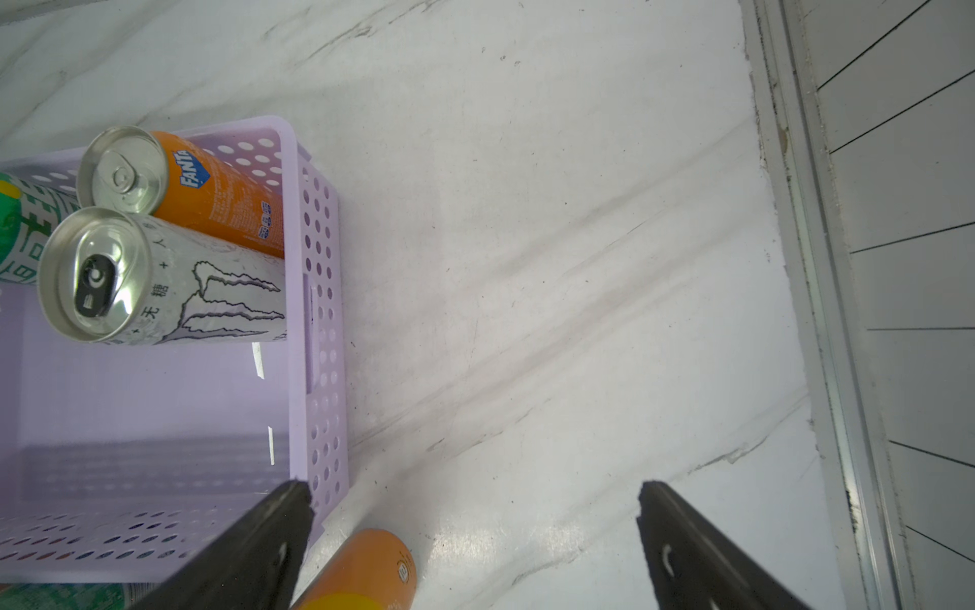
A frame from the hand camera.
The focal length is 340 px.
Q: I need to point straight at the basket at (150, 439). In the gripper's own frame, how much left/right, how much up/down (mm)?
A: left 280, then down 139
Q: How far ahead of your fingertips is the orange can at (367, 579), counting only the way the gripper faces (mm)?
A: 53
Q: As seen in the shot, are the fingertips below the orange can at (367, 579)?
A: No.
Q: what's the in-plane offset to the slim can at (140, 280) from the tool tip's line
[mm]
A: left 142, then up 32
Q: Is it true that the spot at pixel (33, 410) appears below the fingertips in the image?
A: No.
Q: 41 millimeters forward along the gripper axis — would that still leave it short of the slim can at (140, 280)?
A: Yes.
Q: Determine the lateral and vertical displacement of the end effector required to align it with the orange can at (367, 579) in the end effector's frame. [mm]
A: left 66, then down 142
